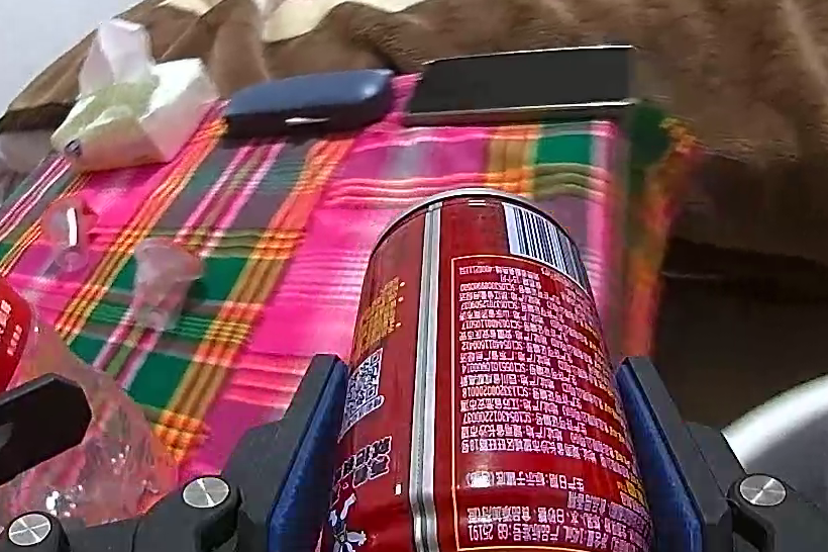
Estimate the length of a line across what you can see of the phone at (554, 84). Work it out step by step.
Physical size ≈ 15.0 cm
Endpoints: (413, 93), (631, 80)
Size in the image = √((631 - 413)² + (93 - 80)²) = 218 px
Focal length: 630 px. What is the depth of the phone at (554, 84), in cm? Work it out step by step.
Distance from the camera = focal length · physical size / size in the image = 630 · 15.0 / 218 = 43.3 cm
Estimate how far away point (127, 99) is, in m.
0.46
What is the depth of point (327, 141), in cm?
42.8
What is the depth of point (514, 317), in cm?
10.4
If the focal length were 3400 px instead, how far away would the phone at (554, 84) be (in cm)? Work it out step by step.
Distance from the camera = focal length · physical size / size in the image = 3400 · 15.0 / 218 = 233.9 cm
